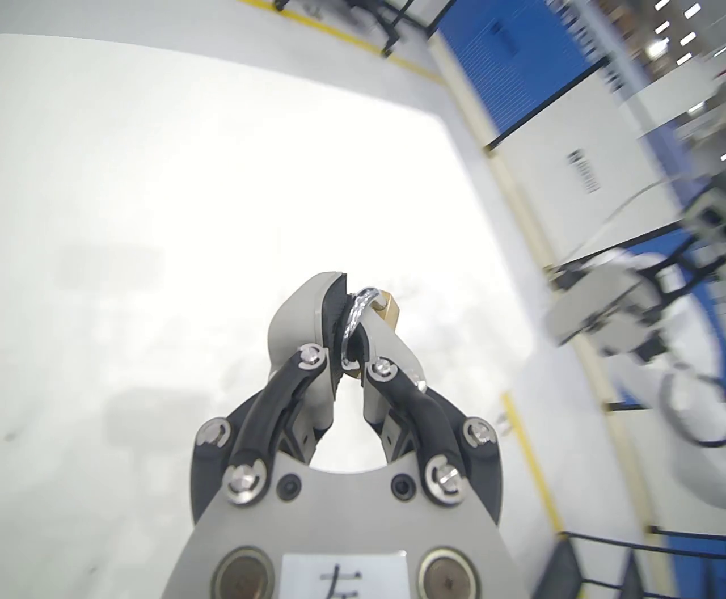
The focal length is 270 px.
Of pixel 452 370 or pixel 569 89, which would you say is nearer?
pixel 452 370

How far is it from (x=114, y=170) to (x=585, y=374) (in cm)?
345.2

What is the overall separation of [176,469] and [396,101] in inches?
97.96

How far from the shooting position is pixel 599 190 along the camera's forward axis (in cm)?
222.6

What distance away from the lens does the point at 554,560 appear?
1.444 meters

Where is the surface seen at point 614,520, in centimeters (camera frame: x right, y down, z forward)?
(237.6, 201.1, 217.3)

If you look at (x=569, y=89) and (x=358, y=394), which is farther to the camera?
(x=569, y=89)

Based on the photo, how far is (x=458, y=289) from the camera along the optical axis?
0.475 m

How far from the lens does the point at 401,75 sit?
2196 millimetres

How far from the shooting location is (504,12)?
88.19 inches

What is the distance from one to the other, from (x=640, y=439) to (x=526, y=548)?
207.1cm

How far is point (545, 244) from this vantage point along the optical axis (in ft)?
8.735

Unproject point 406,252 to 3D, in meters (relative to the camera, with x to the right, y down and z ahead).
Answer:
(0.082, -0.072, 0.415)

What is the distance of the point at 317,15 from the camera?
5.808ft

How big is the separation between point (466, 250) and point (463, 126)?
2815 mm

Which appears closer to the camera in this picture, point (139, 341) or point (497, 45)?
point (139, 341)

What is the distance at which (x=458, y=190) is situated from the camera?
580 mm

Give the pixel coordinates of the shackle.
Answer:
(355, 317)
